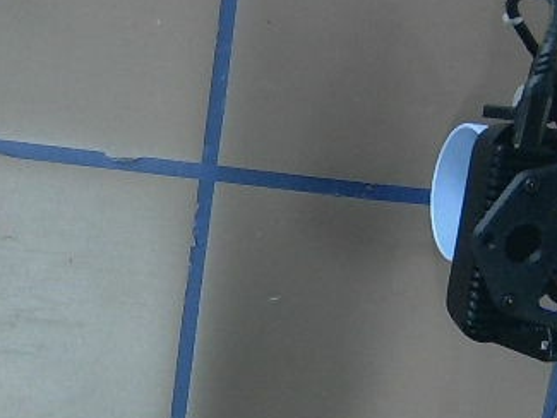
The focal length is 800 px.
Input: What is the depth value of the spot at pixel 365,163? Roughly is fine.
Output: 502 mm
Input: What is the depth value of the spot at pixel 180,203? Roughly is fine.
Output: 492 mm
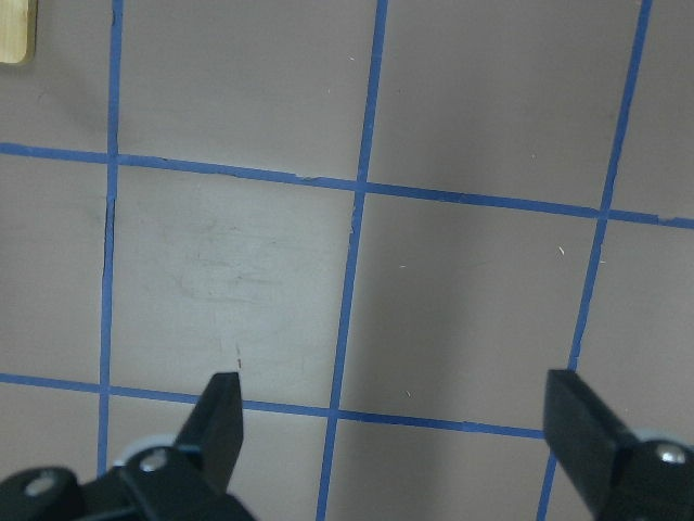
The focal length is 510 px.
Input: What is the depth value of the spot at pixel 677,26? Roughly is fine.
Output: 465 mm
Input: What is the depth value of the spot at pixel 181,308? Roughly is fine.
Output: 510 mm
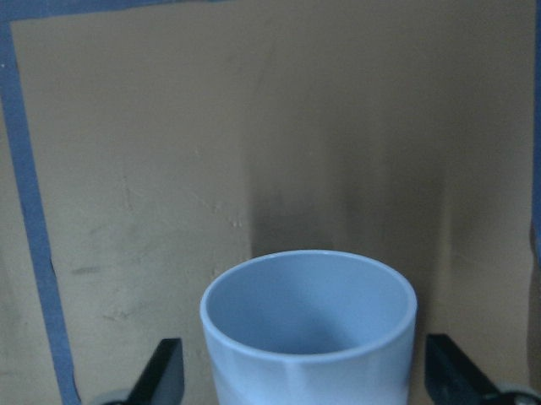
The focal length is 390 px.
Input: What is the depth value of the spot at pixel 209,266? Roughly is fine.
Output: 190 mm
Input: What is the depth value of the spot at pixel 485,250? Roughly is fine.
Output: 189 mm
